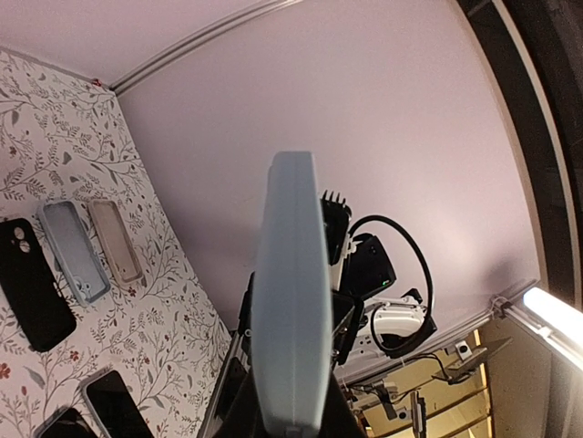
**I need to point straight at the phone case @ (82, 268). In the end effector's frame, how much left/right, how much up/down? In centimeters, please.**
29.1 left and 13.9 down

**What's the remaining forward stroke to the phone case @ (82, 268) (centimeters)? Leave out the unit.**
23.5

